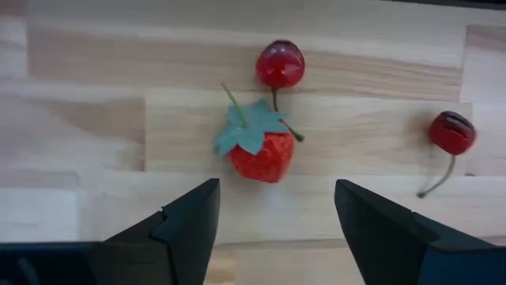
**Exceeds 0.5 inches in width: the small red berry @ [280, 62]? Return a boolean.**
true

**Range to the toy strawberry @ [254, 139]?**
Close to 4.4 inches.

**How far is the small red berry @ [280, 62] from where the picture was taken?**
About 4.7 inches.

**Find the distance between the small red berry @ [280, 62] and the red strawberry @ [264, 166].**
It's about 1.9 inches.

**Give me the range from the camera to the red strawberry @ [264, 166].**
Somewhere near 4.4 inches.

